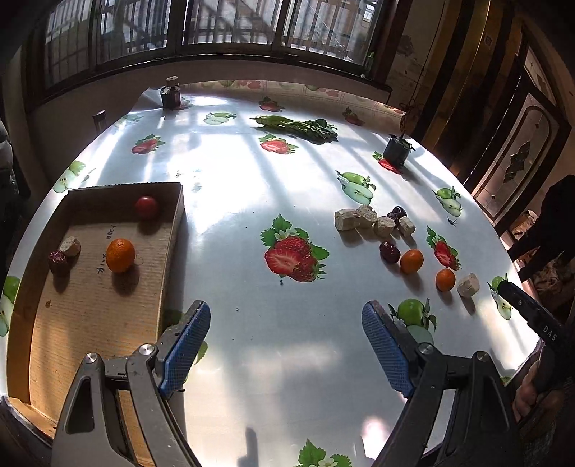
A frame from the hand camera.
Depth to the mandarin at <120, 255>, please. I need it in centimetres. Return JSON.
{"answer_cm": 17.3}
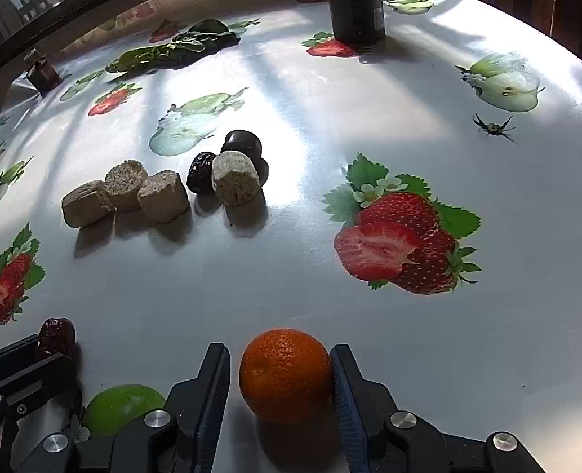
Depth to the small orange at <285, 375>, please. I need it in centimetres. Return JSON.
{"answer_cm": 10.0}
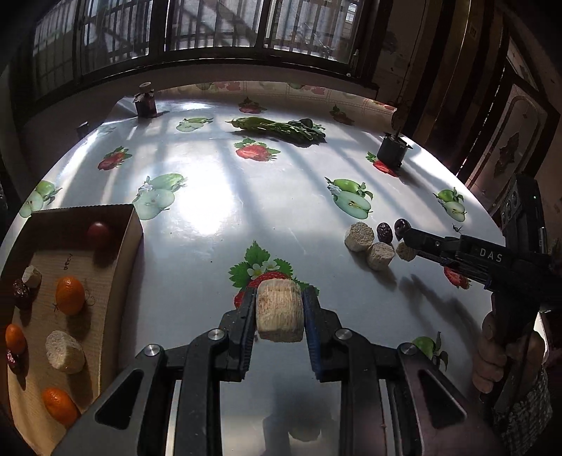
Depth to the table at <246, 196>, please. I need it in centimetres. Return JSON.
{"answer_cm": 26.0}
